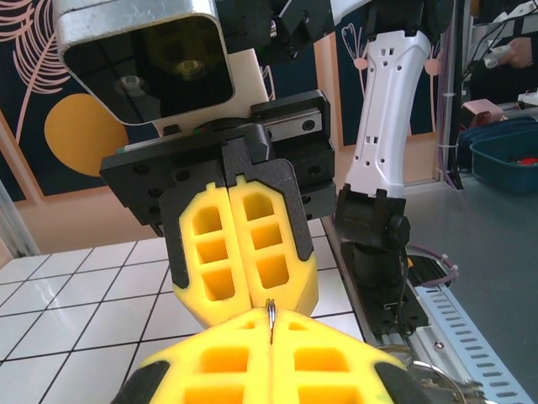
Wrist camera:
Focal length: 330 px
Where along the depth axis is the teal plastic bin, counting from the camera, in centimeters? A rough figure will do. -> 65
